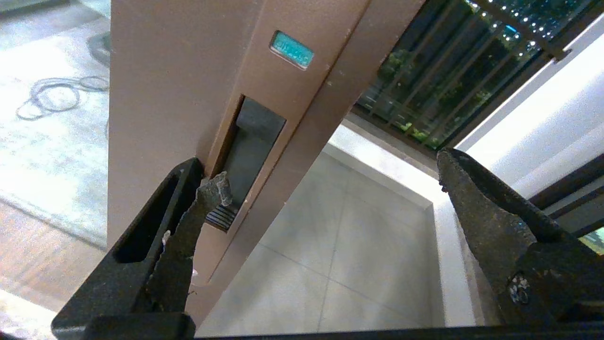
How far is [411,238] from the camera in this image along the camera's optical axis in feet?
5.483

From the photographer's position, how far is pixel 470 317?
4.181 feet

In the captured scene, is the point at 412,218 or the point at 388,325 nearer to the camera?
the point at 388,325

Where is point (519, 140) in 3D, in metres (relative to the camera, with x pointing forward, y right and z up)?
(1.373, 0.993, 0.140)

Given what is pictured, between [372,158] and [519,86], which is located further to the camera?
[372,158]

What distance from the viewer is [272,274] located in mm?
1232

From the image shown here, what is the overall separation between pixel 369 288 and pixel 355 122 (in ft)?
3.008

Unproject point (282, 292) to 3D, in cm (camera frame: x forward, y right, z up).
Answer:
(120.7, -8.0, -48.4)

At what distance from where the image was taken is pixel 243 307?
3.651ft

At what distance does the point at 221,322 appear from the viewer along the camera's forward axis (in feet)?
3.524

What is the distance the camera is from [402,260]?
5.094 feet

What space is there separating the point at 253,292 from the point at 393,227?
2.885 ft

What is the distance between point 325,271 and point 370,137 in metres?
0.867

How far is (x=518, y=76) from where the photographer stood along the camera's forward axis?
140.2 cm

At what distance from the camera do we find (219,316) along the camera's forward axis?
42.56 inches

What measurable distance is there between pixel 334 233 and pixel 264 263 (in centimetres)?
39.9

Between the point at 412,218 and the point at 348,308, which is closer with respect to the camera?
the point at 348,308

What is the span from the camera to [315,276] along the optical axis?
1307 millimetres

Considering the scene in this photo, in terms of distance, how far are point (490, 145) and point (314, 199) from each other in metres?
0.937

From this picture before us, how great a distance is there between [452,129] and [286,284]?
125.8 centimetres

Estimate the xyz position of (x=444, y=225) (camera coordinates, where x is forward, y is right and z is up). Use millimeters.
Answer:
(1637, 770, -293)
